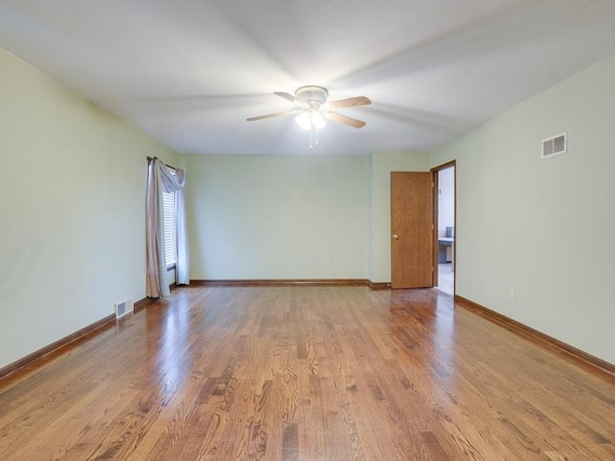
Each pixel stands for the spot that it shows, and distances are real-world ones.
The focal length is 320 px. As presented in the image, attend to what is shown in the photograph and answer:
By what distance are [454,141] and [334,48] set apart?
324cm

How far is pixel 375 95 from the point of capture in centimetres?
310

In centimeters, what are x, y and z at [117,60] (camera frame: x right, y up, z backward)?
(-147, 131, -246)

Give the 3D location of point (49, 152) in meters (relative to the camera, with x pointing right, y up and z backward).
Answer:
(-2.28, 0.69, -2.80)

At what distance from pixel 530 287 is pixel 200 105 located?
394 cm

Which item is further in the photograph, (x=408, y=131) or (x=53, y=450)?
(x=408, y=131)

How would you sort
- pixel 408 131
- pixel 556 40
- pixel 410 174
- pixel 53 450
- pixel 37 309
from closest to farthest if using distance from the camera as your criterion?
1. pixel 53 450
2. pixel 556 40
3. pixel 37 309
4. pixel 408 131
5. pixel 410 174

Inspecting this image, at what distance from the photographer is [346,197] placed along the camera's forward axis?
591cm

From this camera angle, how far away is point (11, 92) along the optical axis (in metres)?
2.42

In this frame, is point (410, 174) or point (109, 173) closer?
point (109, 173)

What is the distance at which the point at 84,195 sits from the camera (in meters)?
3.26

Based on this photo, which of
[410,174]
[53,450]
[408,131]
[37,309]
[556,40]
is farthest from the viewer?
[410,174]

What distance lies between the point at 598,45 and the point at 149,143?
16.4 feet

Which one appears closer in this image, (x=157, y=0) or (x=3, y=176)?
(x=157, y=0)

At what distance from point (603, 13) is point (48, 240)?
439 centimetres

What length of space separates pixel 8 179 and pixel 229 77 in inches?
73.5

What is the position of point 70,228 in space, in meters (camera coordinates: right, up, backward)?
(-2.28, 0.02, -3.06)

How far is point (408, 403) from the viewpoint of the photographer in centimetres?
204

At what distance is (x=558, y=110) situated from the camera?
2921mm

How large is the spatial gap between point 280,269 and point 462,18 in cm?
468

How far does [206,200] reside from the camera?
228 inches

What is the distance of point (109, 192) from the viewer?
12.1 feet

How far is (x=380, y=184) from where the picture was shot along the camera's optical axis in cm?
558
